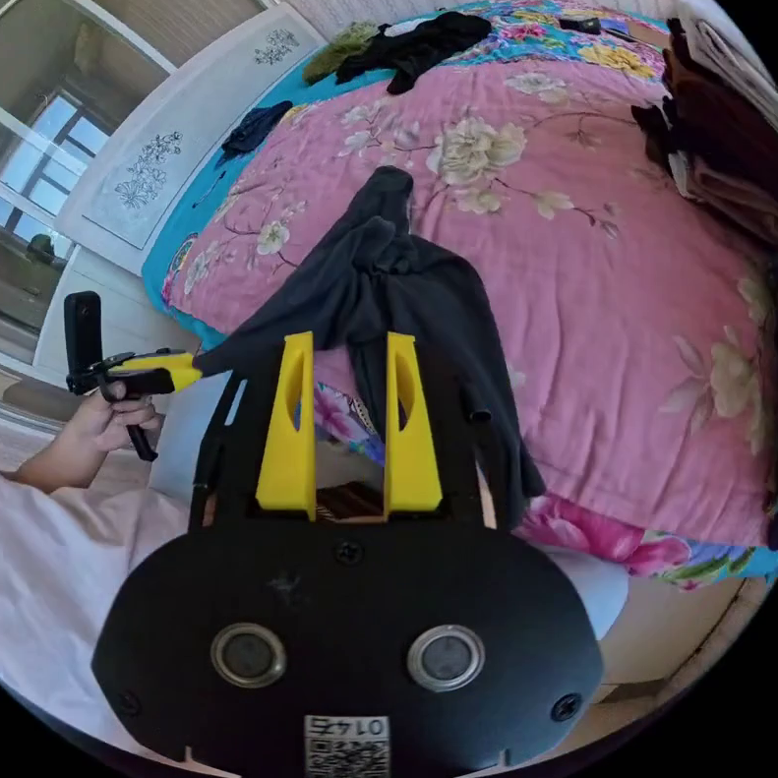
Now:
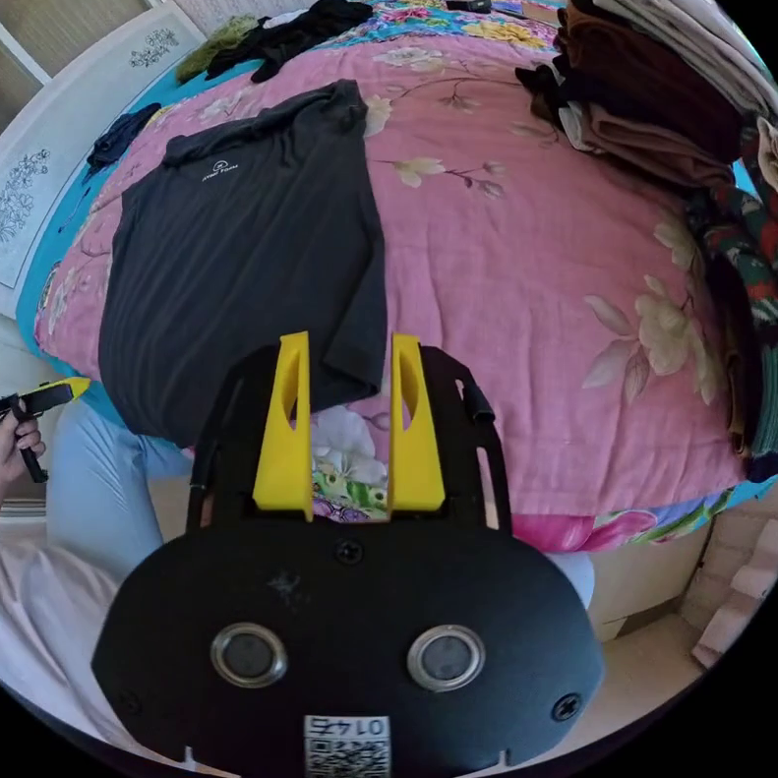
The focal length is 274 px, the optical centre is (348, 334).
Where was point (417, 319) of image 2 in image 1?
[541, 332]
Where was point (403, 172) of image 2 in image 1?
[539, 204]
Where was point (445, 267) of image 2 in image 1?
[567, 292]
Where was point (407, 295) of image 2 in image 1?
[535, 311]
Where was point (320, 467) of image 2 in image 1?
hidden
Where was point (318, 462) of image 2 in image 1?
hidden
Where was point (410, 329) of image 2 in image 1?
[535, 339]
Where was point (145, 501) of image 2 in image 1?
hidden
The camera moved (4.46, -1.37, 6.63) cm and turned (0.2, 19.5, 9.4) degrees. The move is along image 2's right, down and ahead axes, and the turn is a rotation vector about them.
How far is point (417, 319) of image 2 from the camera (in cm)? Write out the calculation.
In image 1: (541, 332)
Lens distortion: too large to triangulate
Depth by eye ~ 22.4 cm
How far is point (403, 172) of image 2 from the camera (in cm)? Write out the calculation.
In image 1: (539, 204)
Lens distortion: too large to triangulate
Depth by eye ~ 27.1 cm
